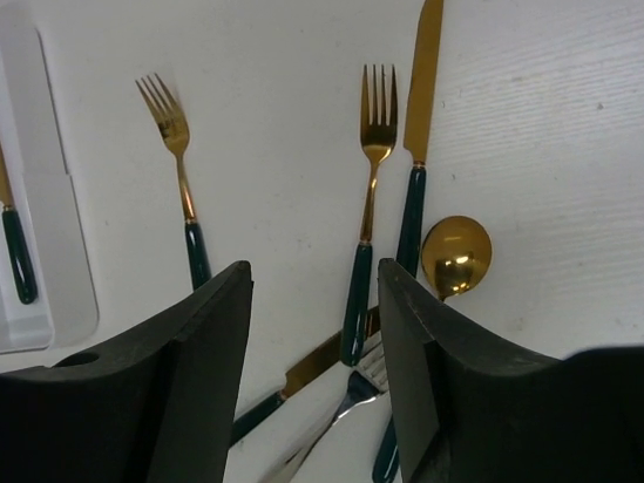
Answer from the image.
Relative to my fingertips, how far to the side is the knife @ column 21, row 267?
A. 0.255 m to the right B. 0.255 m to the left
B.
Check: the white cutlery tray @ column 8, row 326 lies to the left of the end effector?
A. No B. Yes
B.
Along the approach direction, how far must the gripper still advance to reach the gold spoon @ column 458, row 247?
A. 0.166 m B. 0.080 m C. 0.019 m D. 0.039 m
B.
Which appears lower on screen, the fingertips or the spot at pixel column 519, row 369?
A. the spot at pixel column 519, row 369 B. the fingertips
A.
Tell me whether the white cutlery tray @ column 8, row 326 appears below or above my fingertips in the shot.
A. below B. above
A.
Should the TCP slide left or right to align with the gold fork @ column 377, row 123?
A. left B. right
B.
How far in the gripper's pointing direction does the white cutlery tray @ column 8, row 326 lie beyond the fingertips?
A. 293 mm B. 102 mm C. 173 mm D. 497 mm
B.
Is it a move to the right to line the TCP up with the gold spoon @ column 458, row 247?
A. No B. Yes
B.
